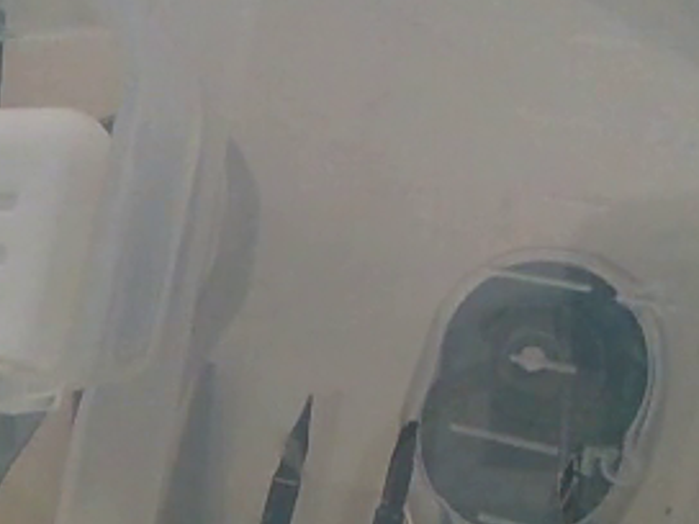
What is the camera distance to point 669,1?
0.596ft

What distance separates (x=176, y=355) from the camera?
193 mm

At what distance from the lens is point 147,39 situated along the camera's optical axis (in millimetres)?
208

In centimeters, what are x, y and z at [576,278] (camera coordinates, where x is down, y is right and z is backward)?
(0.3, 4.0, -17.9)

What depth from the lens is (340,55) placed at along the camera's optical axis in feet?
0.646

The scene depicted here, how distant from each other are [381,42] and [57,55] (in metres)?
0.069

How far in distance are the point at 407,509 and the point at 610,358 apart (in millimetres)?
45

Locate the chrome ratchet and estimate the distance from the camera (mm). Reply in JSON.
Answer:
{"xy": [528, 394], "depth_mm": 178}

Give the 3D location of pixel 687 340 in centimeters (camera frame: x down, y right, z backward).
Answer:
(1.3, 5.7, -17.4)

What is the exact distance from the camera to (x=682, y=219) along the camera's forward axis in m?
0.177

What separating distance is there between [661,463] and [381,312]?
55 millimetres

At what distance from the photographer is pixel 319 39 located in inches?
7.81

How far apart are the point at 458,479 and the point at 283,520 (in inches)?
1.35

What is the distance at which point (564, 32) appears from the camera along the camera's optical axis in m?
0.186

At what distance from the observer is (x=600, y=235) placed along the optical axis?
7.06 inches
